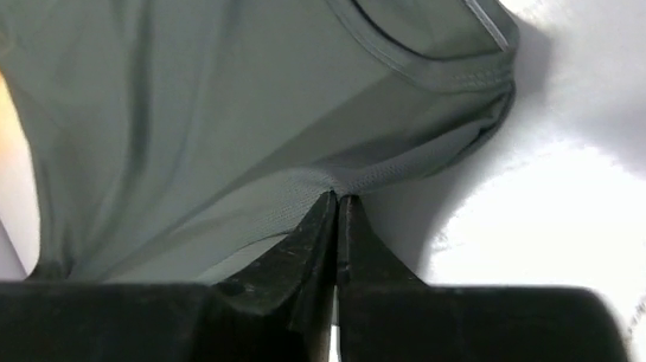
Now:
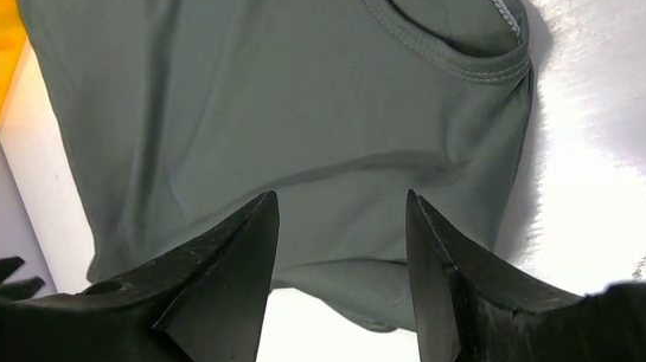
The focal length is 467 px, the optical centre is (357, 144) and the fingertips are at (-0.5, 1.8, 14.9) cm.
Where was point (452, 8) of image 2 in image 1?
[436, 28]
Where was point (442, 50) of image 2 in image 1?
[429, 69]
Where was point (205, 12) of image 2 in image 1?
[177, 40]
